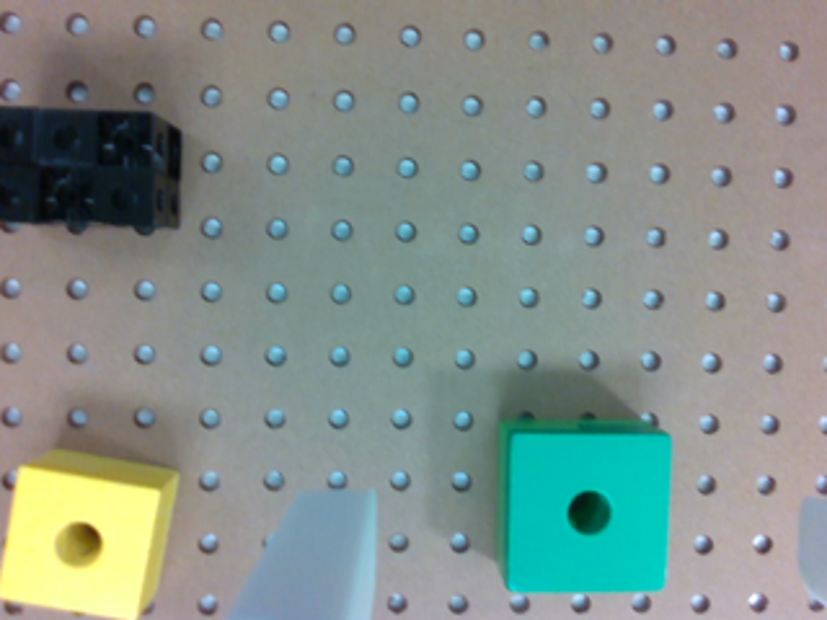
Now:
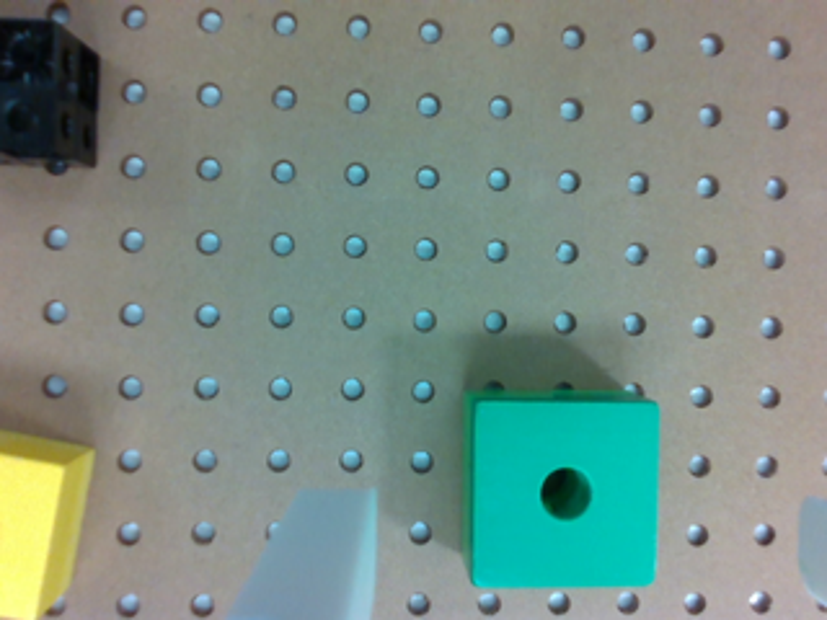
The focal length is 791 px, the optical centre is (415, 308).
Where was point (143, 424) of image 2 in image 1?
[221, 450]
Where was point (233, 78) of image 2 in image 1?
[299, 149]
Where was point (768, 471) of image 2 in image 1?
[768, 489]
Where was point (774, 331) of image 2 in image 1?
[775, 367]
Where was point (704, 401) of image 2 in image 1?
[711, 428]
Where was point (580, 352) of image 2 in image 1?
[602, 386]
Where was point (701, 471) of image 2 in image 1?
[708, 489]
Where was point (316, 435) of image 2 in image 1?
[370, 459]
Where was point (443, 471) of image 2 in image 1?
[480, 490]
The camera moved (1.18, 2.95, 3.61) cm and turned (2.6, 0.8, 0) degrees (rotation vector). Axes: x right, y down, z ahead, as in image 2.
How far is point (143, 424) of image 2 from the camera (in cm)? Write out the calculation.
Match in image 1: (221, 450)
Lens distortion: small
Corrected for the turn = (221, 450) rotated by (-2.6, -0.8, 0) degrees = (207, 488)
Shift in x = 207 − 143 = 64 px
Pixels from centre = 207 − 415 = -208 px
Depth = (focal length × move right − pixels from centre × move ahead) ÷ shift = (791 × 1.18 − (-208) × 3.61) ÷ 64 = (933.38 − (-750.88)) ÷ 64 = 1684.26 ÷ 64 = 26.3 cm
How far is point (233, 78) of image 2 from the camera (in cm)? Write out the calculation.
Match in image 1: (299, 149)
Lens distortion: small
Corrected for the turn = (299, 149) rotated by (-2.6, -0.8, 0) degrees = (289, 186)
Shift in y = 186 − 78 = 108 px
Pixels from centre = 186 − 308 = -122 px
Depth = (focal length × move down − pixels from centre × move ahead) ÷ shift = (791 × 2.95 − (-122) × 3.61) ÷ 108 = (2333.45 − (-440.42)) ÷ 108 = 2773.87 ÷ 108 = 25.7 cm
